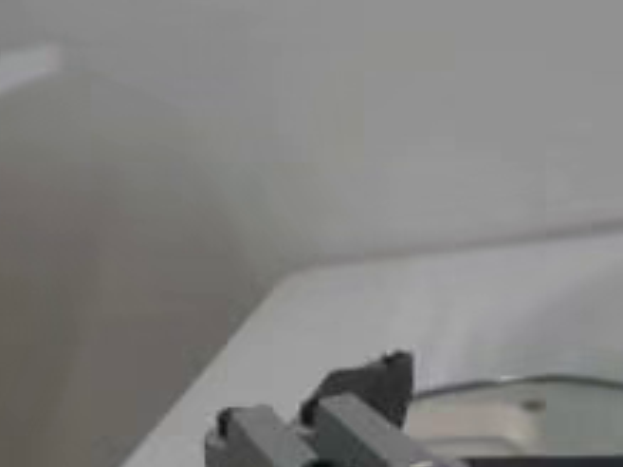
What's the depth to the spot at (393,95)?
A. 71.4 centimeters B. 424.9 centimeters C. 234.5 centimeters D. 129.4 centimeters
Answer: A
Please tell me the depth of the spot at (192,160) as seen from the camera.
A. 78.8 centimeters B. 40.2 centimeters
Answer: A
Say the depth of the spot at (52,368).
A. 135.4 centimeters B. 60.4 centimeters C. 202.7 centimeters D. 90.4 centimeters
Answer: D
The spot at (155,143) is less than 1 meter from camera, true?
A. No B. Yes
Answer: B
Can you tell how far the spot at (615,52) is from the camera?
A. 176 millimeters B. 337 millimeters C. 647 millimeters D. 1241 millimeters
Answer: C
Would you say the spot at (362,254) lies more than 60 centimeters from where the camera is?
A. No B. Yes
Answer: B
